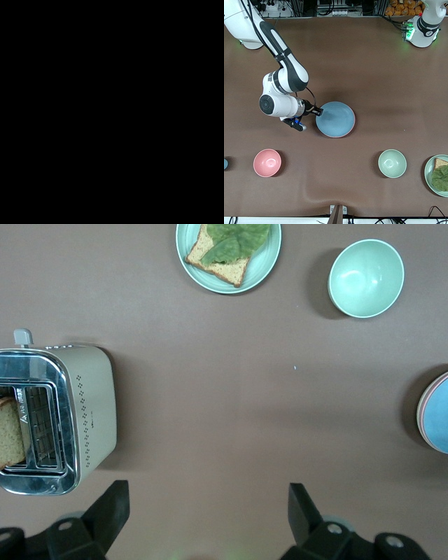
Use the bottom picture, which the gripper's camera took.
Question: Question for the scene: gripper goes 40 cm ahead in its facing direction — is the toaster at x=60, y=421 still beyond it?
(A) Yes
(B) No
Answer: B

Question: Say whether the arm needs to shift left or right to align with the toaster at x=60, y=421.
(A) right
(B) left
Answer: B

